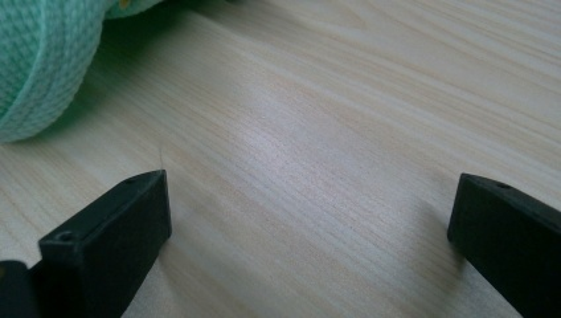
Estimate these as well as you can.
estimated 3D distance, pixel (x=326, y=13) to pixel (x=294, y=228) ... 11.2 cm.
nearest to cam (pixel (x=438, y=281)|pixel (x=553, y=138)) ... Pixel (x=438, y=281).
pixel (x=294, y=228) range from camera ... 9.9 cm.
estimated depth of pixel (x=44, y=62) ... 8.8 cm.
